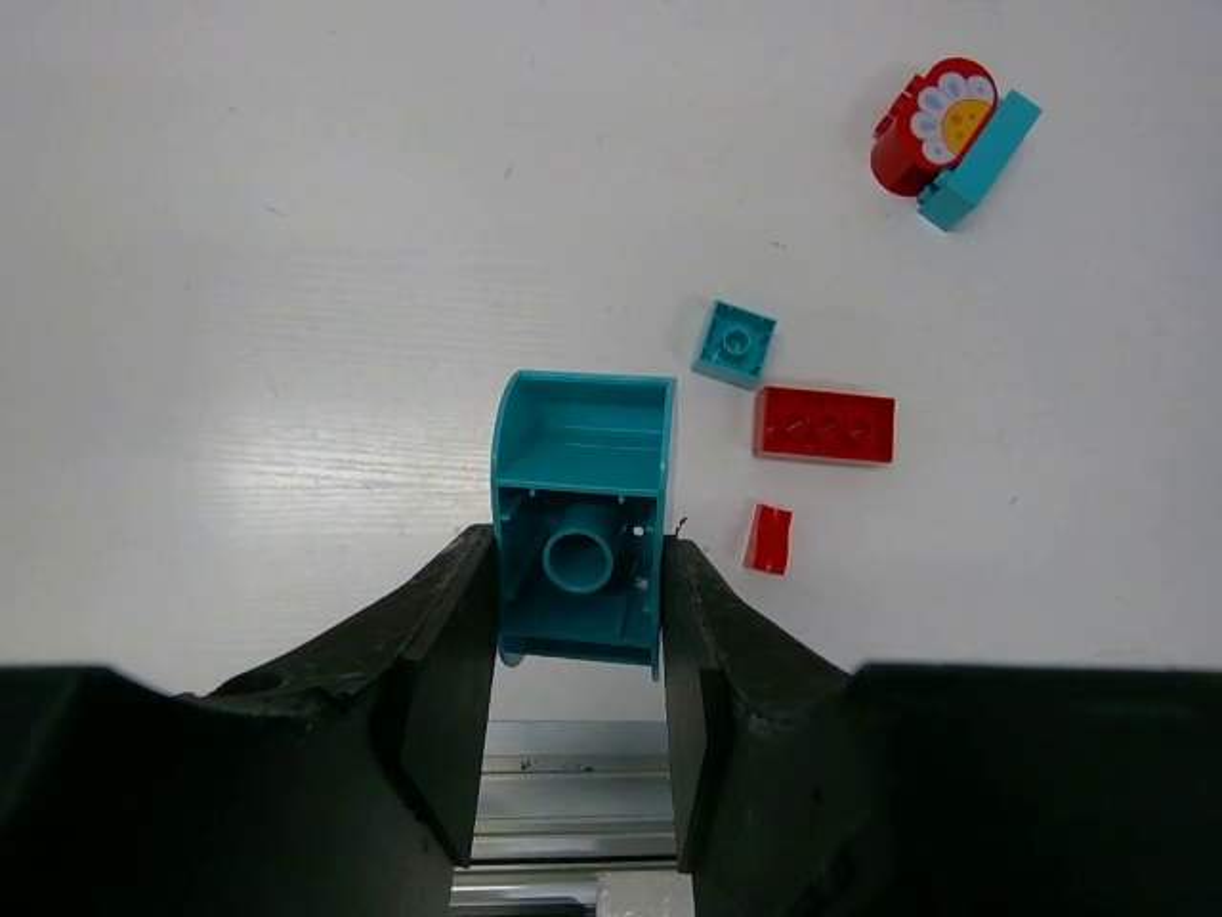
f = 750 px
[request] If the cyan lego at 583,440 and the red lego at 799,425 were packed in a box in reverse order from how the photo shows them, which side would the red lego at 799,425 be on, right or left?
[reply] Left.
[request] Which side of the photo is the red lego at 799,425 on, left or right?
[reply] Right.
